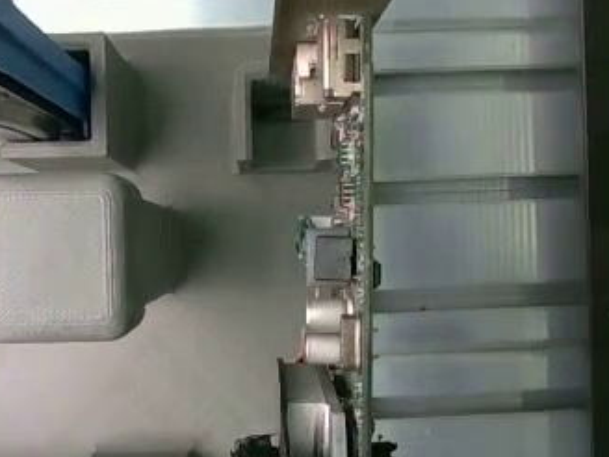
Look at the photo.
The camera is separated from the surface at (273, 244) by 265 millimetres.
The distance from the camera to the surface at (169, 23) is 269 millimetres.
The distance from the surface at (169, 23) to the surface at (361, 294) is 166 millimetres.
